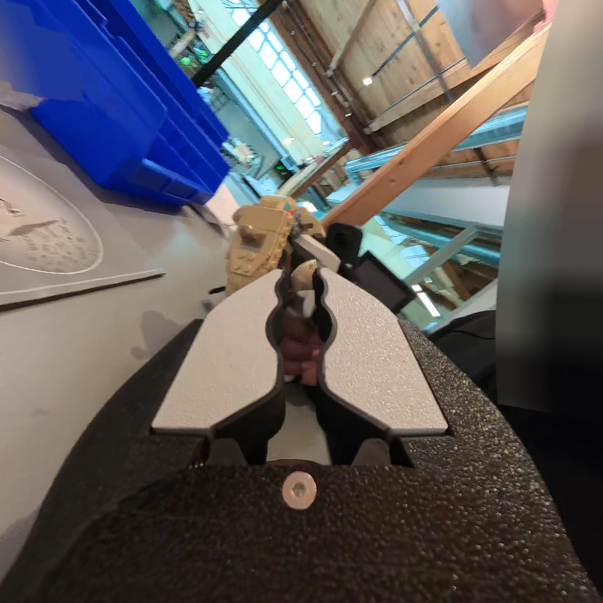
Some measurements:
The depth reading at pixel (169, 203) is 414 mm.
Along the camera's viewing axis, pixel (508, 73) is 1564 mm out.
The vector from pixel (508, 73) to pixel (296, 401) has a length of 2197 mm.
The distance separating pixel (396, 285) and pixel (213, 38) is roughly 6071 mm.
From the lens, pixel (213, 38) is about 4737 mm away.
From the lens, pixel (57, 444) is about 116 mm away.
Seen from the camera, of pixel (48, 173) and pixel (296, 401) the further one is pixel (296, 401).
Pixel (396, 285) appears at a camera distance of 967 mm.
